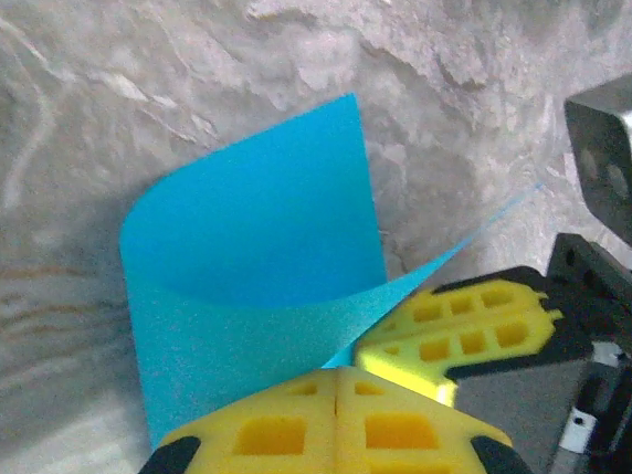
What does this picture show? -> A bent blue sheet lies on a grey marbled surface, with yellow and black gripper parts beside it.
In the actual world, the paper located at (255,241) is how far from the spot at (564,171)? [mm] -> 246 millimeters
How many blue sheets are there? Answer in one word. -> One
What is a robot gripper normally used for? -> Grasping and holding objects
